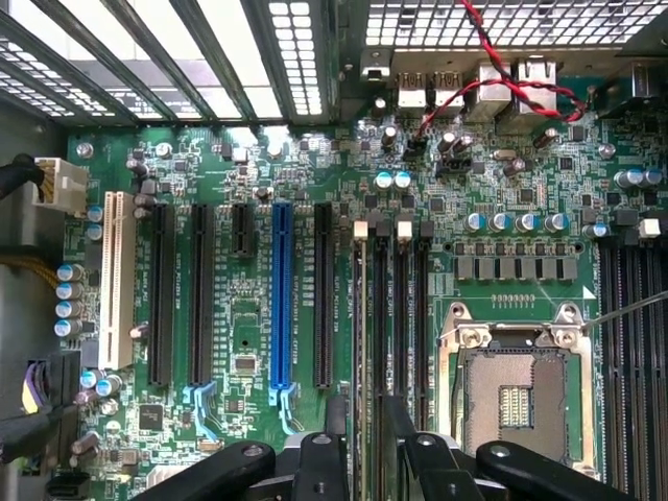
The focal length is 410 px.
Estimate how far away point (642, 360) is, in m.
0.20
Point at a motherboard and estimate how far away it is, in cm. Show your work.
Pixel: (261, 273)
Edge pixels: (61, 312), (622, 304)
Size in the image = sqrt((622 - 61)^2 + (312 - 304)^2) = 561 px
True size: about 27.8 cm
Depth = focal length * true size / size in the image = 410 * 27.8 / 561 = 20.3 cm
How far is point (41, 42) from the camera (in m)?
0.14
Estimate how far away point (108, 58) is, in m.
0.15
